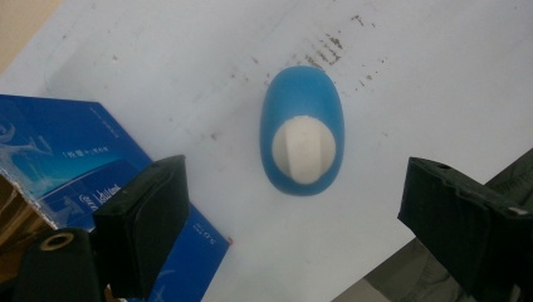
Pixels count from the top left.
distance camera to the white cap = 133mm
width of the white cap = 32mm
